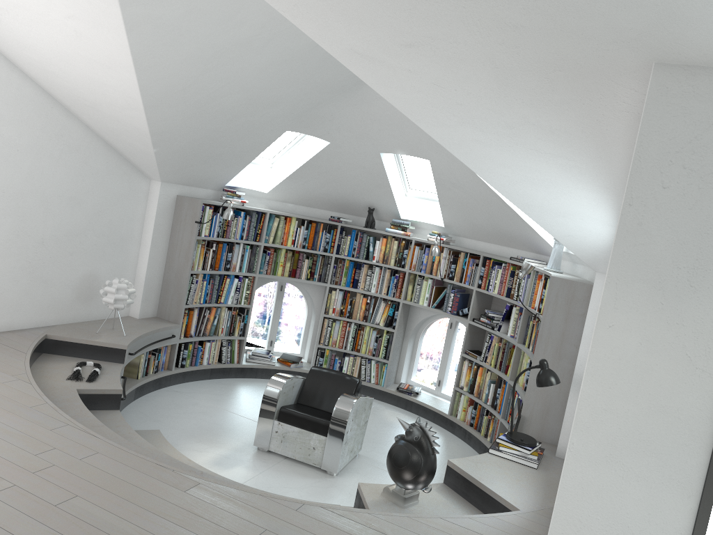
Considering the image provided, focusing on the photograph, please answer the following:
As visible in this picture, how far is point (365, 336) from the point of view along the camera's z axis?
25.2ft

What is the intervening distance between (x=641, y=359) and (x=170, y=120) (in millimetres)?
4082

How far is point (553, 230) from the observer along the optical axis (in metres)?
4.30

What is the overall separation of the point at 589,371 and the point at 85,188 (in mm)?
4828

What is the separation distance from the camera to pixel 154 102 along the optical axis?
4793 millimetres

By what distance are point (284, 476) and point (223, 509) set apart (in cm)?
209

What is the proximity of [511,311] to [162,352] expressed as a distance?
373 centimetres

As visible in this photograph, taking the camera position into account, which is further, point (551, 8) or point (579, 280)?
point (579, 280)

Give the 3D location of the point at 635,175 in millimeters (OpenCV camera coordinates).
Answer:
(1159, -304, 2566)

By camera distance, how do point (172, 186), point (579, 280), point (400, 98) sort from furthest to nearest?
point (172, 186)
point (579, 280)
point (400, 98)

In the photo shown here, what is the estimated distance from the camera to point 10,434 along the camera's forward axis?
349 centimetres

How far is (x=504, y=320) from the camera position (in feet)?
21.3

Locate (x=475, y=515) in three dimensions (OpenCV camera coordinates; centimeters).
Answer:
(69, 155, 359)

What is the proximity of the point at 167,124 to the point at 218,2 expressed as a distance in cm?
163

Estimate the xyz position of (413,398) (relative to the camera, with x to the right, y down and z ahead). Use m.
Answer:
(0.68, 1.79, 7.40)

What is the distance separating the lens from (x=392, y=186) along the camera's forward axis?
7.24m

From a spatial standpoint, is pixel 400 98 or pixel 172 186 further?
pixel 172 186

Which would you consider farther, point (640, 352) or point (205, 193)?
point (205, 193)

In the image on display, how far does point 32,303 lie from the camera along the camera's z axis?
5489 millimetres

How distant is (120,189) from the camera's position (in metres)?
6.14

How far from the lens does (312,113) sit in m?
6.03

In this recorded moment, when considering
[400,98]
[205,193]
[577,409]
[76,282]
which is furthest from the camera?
[205,193]

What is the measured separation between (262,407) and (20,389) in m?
2.02
